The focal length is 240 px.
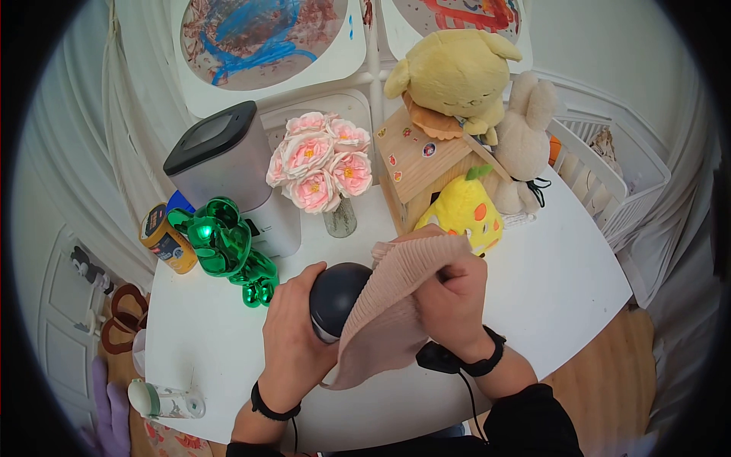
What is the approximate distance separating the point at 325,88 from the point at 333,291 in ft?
1.57

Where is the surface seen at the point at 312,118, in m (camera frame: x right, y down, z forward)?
(-0.105, -0.188, 0.379)

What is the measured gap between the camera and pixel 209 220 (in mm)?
293

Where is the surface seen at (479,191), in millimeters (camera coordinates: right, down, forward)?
(175, -52, 351)

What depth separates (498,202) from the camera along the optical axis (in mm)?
483

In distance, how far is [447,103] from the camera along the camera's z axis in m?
0.27

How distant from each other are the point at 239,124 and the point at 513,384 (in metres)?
0.55

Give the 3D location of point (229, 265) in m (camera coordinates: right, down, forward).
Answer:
(-0.231, 0.068, 0.327)

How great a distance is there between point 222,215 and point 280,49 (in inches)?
14.88

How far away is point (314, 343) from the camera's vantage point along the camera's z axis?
0.674 feet

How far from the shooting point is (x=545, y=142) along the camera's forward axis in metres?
0.34

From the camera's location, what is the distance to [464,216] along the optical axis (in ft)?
1.20

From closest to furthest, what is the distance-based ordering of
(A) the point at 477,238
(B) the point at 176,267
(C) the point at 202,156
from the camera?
(C) the point at 202,156, (A) the point at 477,238, (B) the point at 176,267

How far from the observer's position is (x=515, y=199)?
0.46 meters

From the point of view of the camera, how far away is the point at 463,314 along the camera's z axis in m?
0.18

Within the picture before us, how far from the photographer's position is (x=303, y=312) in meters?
0.20

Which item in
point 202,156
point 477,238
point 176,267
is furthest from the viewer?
point 176,267

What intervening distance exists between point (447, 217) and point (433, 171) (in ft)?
0.26

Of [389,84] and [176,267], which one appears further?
[176,267]

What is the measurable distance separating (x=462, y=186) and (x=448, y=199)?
3.5 cm

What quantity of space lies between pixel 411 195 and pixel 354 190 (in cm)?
9.4

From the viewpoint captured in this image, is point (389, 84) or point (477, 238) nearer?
point (389, 84)
